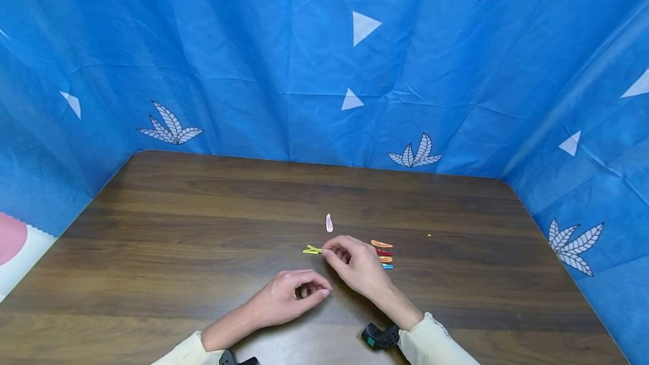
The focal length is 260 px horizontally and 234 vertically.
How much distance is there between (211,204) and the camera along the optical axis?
57.2cm

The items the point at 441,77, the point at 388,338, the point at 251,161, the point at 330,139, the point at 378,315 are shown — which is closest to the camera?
the point at 388,338

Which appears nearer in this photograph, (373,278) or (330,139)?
(373,278)

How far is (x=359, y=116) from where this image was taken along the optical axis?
1.964ft

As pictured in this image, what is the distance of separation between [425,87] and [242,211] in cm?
47.5

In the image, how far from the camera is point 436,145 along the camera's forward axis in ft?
2.124

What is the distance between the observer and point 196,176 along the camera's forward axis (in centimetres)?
63.1

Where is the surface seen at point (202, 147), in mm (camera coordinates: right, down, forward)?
(-311, -99, 680)

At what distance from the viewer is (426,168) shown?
70.9 centimetres

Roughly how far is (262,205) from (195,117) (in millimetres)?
273

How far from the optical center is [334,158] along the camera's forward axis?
0.687 metres

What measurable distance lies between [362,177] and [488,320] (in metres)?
0.416

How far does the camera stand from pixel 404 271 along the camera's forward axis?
0.493 meters

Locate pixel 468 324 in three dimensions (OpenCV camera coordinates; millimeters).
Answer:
(246, 268, 433)

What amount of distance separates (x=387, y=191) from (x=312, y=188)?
19.0 centimetres

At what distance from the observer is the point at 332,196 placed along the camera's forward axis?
621 mm

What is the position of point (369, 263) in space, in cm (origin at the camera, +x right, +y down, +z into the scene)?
(7.2, 14.4, 41.3)

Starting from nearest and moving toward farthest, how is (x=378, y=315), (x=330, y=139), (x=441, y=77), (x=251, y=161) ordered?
(x=378, y=315) → (x=441, y=77) → (x=330, y=139) → (x=251, y=161)

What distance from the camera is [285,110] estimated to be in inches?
21.98

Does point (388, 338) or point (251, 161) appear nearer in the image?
point (388, 338)

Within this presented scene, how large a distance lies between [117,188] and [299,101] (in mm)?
452

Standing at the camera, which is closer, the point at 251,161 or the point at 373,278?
the point at 373,278

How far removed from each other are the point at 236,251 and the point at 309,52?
428 millimetres
